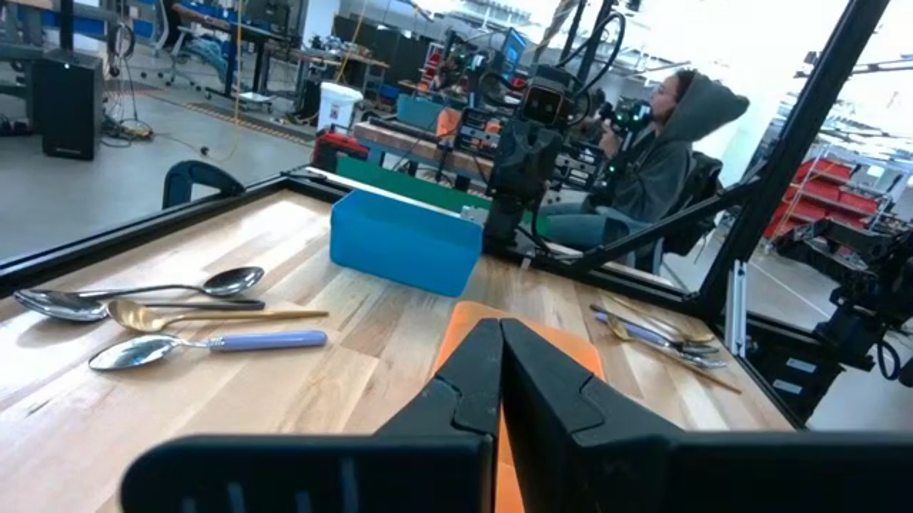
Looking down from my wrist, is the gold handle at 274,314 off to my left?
Yes
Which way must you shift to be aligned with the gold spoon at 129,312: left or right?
Left
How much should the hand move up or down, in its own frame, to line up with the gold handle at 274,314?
Down by 135 mm
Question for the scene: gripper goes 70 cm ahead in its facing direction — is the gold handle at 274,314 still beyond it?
No
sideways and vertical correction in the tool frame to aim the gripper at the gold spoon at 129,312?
Left by 261 mm, down by 100 mm
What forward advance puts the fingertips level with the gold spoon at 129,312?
214 mm
